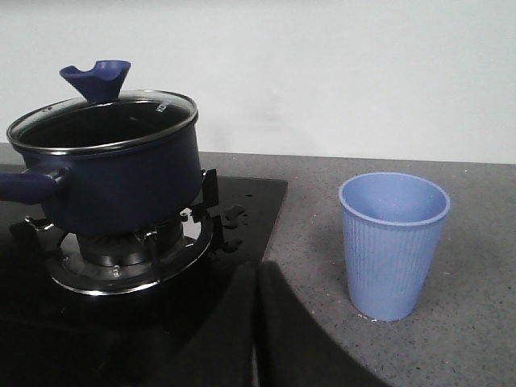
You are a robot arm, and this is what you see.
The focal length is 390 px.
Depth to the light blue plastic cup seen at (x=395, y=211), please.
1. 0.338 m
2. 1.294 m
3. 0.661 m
1. 0.338 m
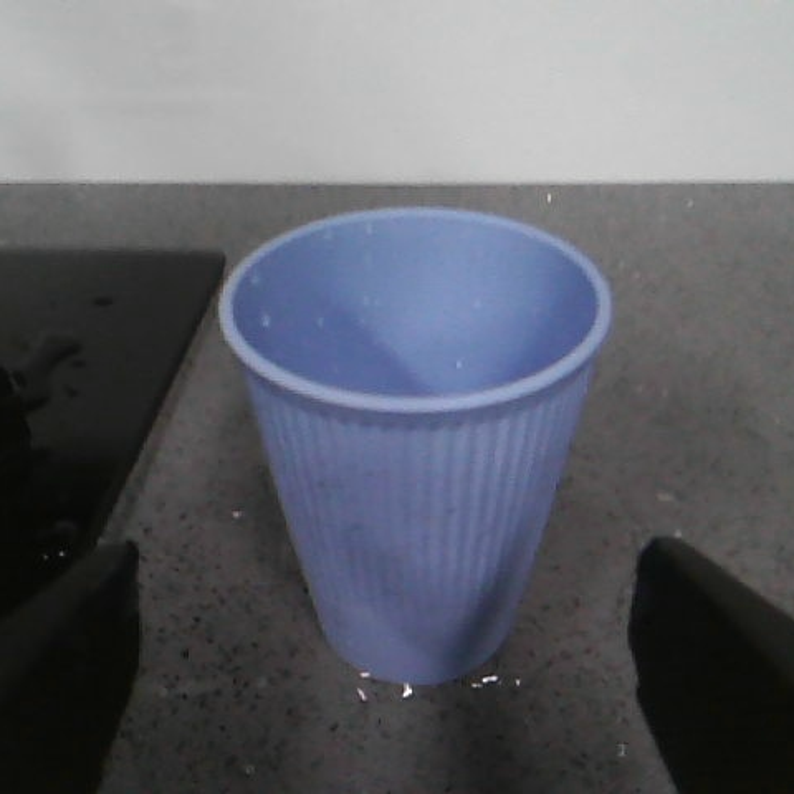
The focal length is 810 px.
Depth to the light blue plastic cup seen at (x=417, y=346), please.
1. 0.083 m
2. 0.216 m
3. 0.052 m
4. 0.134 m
2. 0.216 m
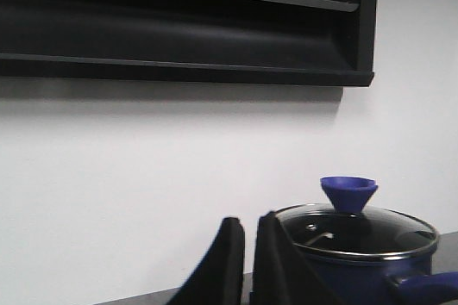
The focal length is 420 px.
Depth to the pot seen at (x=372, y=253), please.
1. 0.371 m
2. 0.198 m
1. 0.371 m
